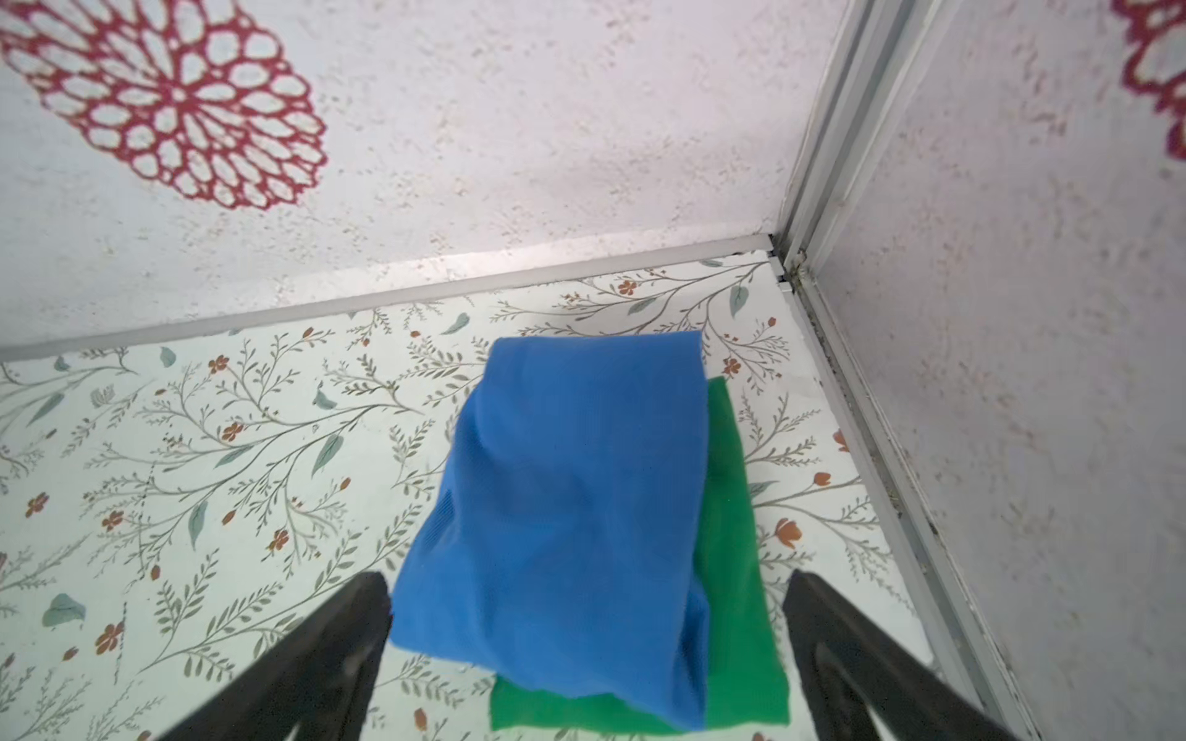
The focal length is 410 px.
- Tell me if the blue cloth at [550, 588] would slide into a 24 centimeters opening without touching the sides. (Y/N)
- Y
